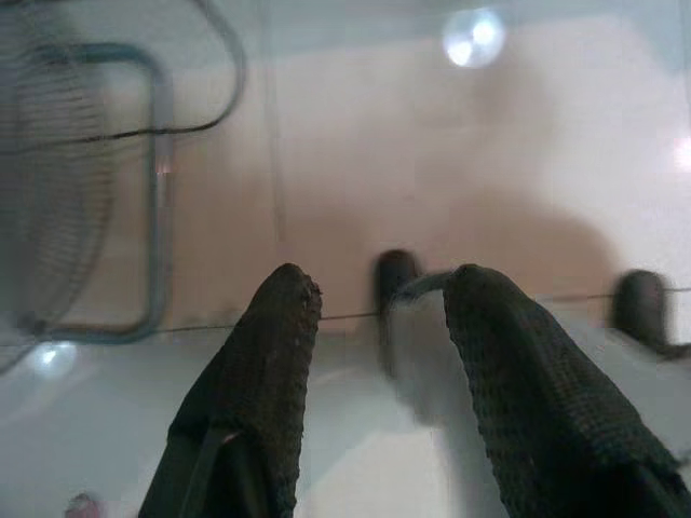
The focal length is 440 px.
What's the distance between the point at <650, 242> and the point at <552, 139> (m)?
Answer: Around 0.20 meters
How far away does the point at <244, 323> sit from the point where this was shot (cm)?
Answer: Around 8 centimeters
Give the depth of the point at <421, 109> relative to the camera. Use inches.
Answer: Around 25 inches
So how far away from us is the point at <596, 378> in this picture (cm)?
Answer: Around 6 centimeters
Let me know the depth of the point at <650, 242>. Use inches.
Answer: Around 24 inches
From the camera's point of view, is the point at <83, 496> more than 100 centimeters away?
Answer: No
